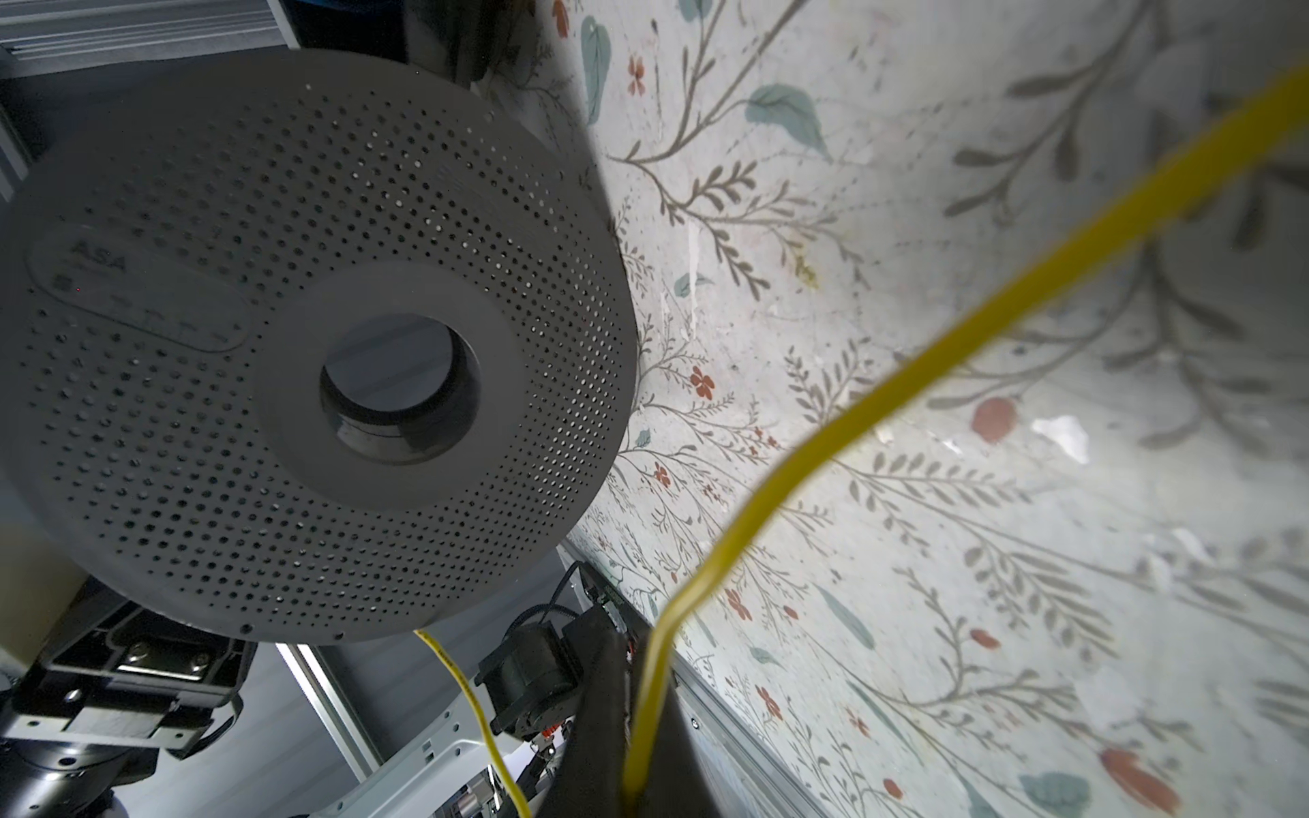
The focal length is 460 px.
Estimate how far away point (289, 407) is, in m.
0.15
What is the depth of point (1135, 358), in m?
0.07
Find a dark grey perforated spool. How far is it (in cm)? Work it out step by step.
Pixel: (297, 194)
Edge pixels: (318, 52), (318, 642)
Size in the image = 642 - 52 = 590 px
Physical size ≈ 19.4 cm
Distance = focal length × physical size / size in the image = 460 × 19.4 / 590 = 15.1 cm
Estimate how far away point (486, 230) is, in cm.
17.2
